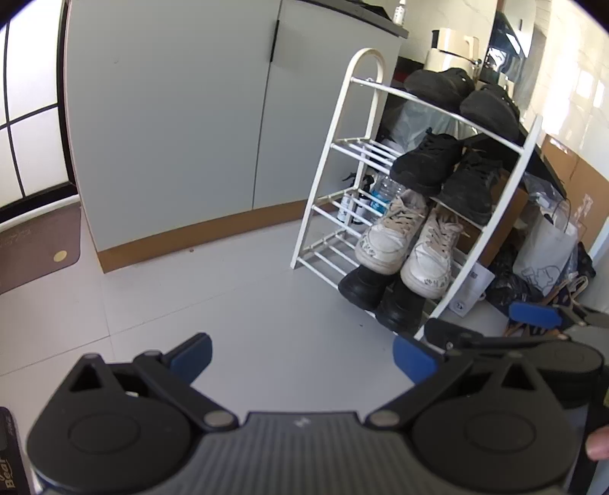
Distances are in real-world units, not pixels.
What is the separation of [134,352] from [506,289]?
3.771ft

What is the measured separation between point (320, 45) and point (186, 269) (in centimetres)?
74.0

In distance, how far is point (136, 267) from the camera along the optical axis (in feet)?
2.390

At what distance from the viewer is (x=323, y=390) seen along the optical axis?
574mm

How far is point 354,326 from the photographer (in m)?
0.720

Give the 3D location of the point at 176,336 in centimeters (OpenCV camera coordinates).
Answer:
(-29.5, 15.9, 60.0)

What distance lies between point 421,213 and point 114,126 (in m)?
0.709

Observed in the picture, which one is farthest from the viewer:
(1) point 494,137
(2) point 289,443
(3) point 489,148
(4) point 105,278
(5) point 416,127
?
(5) point 416,127

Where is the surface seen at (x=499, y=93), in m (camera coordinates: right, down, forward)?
(0.398, -0.352, 0.376)

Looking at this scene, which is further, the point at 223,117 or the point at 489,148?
the point at 489,148

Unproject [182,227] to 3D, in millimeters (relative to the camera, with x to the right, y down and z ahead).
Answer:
(-345, -121, 756)

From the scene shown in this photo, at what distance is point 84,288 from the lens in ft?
2.057

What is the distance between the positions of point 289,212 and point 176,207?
1.355ft

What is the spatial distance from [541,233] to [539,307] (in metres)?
0.827

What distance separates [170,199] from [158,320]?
0.313 m

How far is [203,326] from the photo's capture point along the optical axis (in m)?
0.640

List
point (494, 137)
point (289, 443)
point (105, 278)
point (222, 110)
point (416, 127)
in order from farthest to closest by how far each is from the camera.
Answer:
point (416, 127)
point (105, 278)
point (222, 110)
point (494, 137)
point (289, 443)

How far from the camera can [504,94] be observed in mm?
376

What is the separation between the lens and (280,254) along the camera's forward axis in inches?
34.80

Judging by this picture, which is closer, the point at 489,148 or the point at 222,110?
the point at 222,110

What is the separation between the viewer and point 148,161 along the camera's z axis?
0.563m

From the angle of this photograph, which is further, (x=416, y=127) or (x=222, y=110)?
(x=416, y=127)

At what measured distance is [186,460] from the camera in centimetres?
4.5
